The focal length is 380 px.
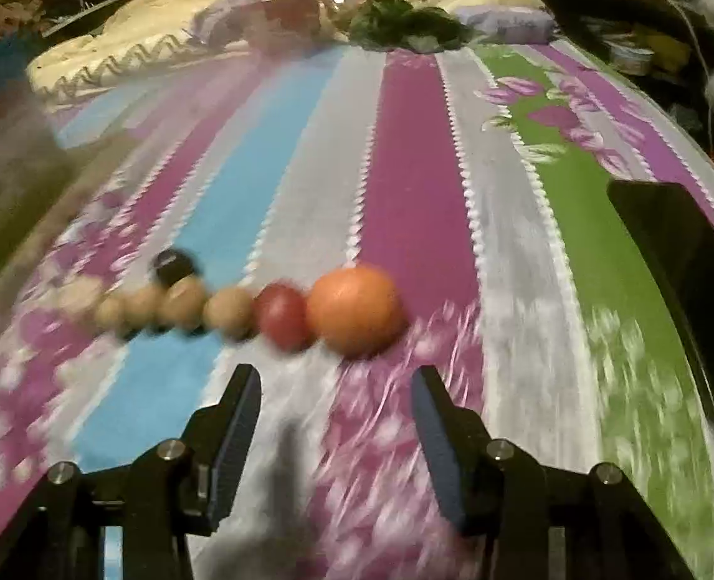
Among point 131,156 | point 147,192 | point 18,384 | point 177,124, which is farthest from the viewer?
point 177,124

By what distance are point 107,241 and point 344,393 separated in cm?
21.6

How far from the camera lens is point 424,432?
0.336ft

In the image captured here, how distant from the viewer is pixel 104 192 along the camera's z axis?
262mm

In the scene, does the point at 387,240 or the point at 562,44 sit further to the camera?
the point at 562,44

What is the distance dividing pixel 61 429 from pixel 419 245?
216 mm

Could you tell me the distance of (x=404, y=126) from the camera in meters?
0.286

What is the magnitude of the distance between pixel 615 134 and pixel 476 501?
1.025ft

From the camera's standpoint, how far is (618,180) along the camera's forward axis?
0.205 metres

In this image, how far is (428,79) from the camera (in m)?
0.346

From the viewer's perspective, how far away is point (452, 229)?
0.669 ft

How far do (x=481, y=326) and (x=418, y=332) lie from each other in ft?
0.092

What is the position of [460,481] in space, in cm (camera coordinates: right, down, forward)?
(2.3, 4.0, 7.2)

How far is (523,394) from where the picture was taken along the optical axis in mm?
138

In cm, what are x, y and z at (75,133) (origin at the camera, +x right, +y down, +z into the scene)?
(-44.1, -25.0, 44.7)

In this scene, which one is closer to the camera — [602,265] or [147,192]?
[602,265]

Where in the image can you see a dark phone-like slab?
[698,294]

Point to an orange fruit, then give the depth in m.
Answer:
(355,309), 0.149 m

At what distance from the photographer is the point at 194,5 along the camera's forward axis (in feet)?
2.322
